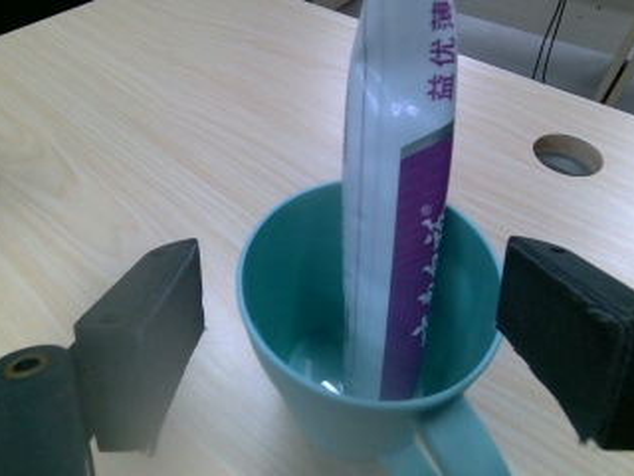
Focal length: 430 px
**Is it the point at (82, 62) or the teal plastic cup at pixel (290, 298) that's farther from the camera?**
The point at (82, 62), by depth.

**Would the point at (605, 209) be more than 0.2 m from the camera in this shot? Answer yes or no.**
Yes.

